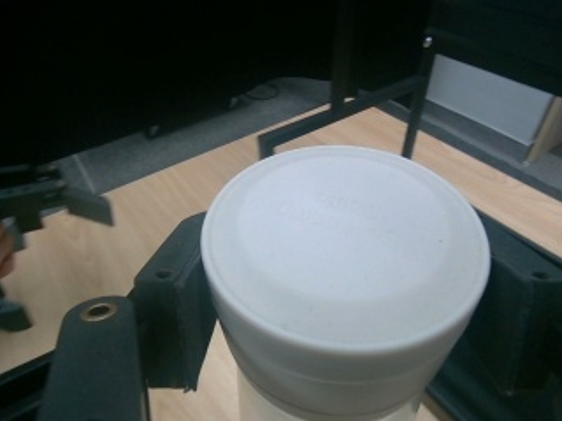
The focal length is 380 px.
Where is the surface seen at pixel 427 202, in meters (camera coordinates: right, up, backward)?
(0.034, 0.002, -0.088)

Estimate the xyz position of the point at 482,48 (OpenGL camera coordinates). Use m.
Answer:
(0.168, 0.135, -0.310)

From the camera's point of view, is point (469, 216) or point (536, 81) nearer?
point (469, 216)

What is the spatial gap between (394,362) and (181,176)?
0.513 metres

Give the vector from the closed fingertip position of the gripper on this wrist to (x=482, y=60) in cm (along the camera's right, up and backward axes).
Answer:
(15.5, 13.3, -20.1)

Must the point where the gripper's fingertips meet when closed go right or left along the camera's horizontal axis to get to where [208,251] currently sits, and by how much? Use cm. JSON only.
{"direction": "left", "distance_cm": 2.9}

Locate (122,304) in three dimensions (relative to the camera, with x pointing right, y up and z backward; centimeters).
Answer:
(-2.9, -1.7, -7.1)

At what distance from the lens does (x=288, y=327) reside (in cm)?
6.7

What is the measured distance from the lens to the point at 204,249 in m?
0.080

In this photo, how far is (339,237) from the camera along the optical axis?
8.1 centimetres

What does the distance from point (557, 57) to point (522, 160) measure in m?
1.662

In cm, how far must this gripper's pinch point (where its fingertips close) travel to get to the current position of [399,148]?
53.0

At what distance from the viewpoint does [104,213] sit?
364 mm

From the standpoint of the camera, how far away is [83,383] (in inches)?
2.14

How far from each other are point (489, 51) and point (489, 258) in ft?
0.982

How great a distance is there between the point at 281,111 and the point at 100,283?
5.370 ft

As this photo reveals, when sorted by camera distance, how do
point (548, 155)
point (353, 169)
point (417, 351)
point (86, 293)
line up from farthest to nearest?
point (548, 155) → point (86, 293) → point (353, 169) → point (417, 351)

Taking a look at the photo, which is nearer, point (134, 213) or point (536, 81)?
point (536, 81)

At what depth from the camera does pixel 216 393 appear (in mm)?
330

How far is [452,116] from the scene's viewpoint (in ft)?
6.475

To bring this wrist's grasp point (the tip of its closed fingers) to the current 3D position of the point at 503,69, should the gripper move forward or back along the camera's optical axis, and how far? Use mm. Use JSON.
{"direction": "forward", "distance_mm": 189}

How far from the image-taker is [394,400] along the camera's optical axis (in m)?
0.077

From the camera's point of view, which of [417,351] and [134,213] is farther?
[134,213]

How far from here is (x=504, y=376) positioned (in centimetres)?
7.8

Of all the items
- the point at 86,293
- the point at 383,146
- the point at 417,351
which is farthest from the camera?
the point at 383,146

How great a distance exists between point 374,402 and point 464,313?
0.026 metres
